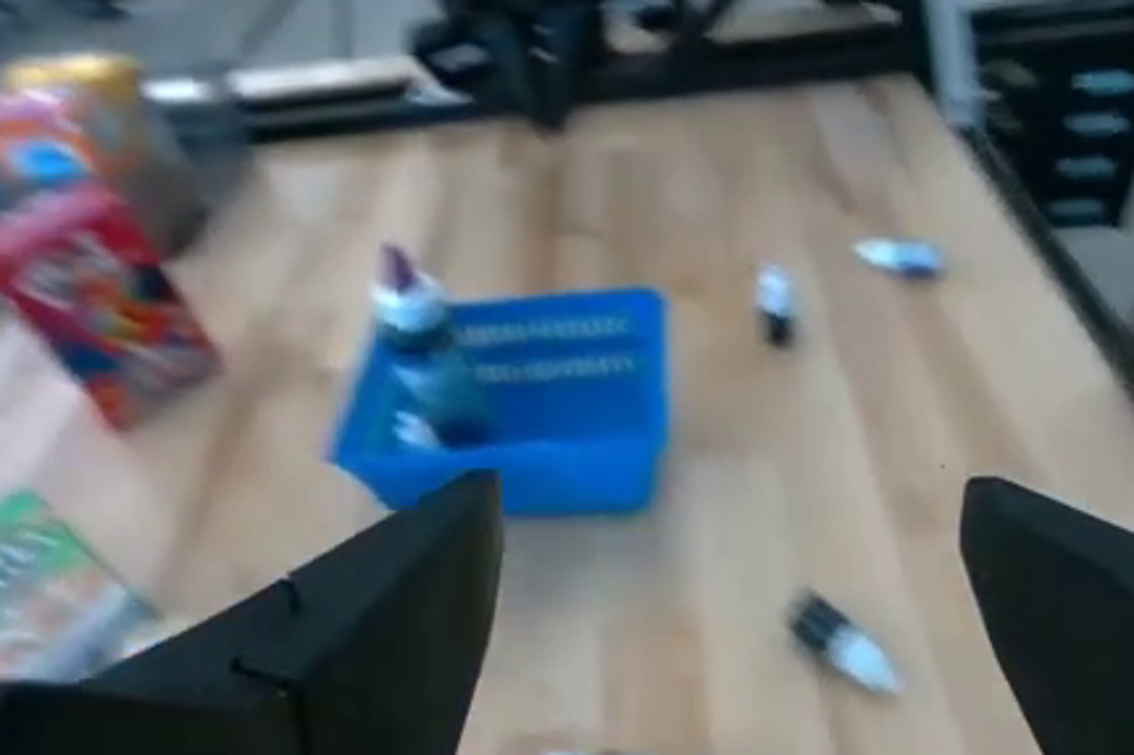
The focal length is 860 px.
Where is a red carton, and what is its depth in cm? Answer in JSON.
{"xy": [61, 256], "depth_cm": 44.4}
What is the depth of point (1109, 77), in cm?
76.1
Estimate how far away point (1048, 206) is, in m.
0.85
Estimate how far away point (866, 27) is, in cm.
77.0
